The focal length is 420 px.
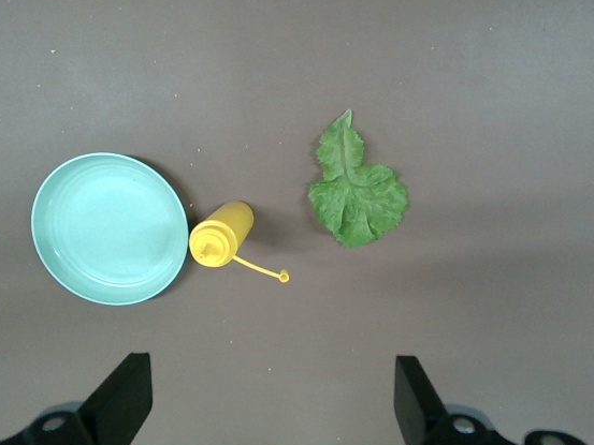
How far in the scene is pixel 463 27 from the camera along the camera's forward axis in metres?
0.492

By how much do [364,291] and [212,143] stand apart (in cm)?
28.1

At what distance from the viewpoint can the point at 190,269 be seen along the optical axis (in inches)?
22.18

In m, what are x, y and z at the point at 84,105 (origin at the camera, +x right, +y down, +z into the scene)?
(-0.266, -0.146, 0.518)

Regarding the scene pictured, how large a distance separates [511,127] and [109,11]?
51.6 cm

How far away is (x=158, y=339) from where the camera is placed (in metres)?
0.586

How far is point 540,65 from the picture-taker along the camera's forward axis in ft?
1.638

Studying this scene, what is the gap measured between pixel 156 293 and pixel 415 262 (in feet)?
1.126

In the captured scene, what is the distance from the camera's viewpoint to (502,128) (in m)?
0.517

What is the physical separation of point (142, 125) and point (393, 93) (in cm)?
31.7

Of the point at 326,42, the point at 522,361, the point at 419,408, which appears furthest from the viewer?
the point at 522,361

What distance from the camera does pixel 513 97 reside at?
508mm

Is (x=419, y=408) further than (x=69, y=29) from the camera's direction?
No

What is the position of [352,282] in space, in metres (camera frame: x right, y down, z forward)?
(0.076, 0.081, 0.564)

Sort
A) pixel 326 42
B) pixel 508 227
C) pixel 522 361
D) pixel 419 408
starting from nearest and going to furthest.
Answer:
1. pixel 419 408
2. pixel 326 42
3. pixel 508 227
4. pixel 522 361

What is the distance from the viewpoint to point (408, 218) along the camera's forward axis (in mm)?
545

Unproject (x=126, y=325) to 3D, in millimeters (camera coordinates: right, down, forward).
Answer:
(-237, 143, 582)

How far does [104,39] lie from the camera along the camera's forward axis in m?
0.501

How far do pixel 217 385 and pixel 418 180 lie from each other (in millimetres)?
401

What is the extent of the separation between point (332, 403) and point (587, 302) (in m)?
0.383

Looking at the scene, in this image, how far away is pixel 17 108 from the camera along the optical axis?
1.708 ft

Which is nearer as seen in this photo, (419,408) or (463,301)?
(419,408)

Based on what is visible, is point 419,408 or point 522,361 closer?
point 419,408
